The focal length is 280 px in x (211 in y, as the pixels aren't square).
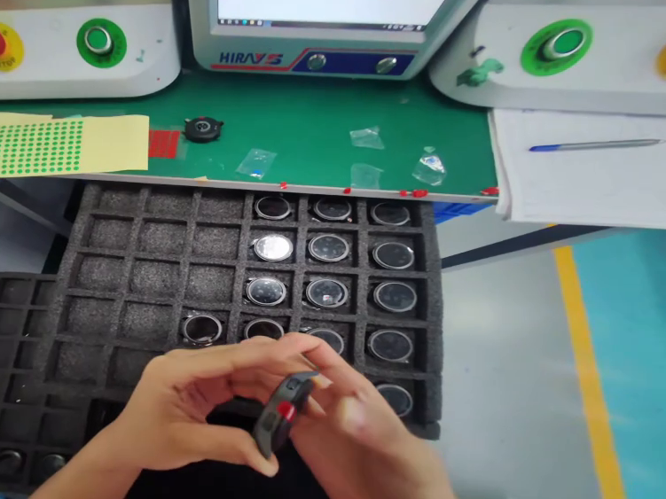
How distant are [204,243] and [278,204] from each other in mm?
112

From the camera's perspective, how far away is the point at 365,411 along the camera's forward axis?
0.12 m

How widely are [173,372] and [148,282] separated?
21.4cm

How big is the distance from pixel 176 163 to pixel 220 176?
0.06 metres

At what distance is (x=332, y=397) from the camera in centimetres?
17.5

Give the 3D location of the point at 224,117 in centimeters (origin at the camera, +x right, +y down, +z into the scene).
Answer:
(-13.2, -22.5, 35.7)

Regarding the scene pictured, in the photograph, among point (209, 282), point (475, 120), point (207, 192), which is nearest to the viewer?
point (209, 282)

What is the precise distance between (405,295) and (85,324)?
0.37 meters

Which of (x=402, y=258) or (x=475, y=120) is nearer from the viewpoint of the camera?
(x=402, y=258)

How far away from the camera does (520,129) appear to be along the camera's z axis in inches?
18.42

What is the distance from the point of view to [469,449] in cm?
106.9

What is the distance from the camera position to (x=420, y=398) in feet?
1.15

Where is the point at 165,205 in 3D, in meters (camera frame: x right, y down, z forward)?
(-0.205, -0.081, 0.327)

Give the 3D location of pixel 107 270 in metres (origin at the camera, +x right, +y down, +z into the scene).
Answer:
(-0.262, 0.030, 0.273)

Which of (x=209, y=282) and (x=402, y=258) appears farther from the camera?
(x=402, y=258)

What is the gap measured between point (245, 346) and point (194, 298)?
195 millimetres

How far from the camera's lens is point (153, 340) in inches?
10.68

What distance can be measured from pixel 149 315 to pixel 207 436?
0.23m

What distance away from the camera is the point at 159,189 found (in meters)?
0.34

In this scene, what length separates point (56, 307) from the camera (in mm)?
224

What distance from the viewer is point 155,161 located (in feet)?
1.00

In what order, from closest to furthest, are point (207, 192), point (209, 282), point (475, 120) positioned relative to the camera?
point (209, 282) → point (207, 192) → point (475, 120)
